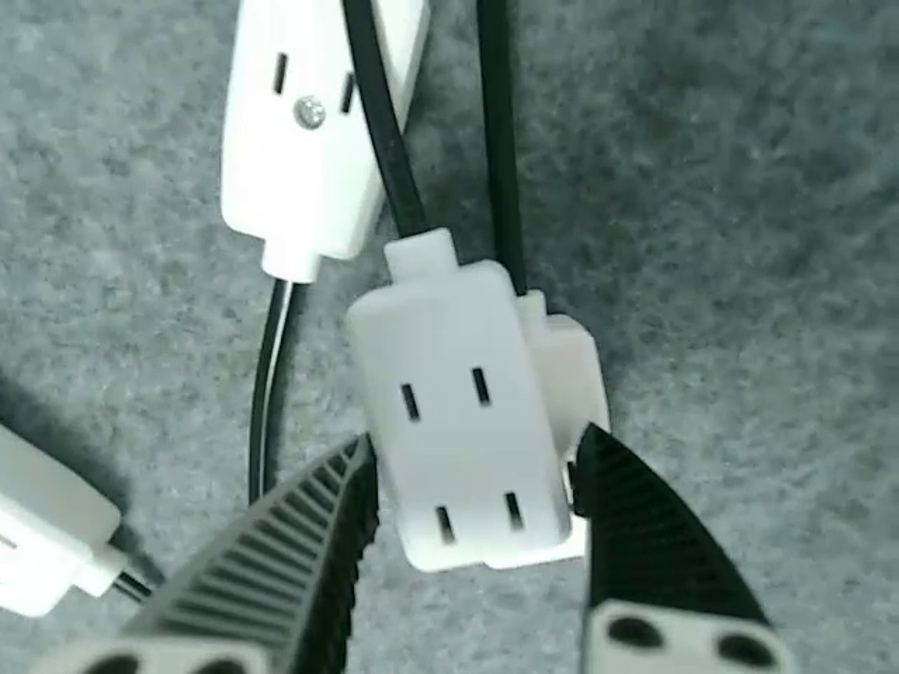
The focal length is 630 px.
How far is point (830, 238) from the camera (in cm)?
12.9
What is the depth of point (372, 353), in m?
0.107
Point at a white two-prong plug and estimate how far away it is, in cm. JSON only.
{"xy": [482, 385], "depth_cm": 10.8}
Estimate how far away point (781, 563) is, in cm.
15.3
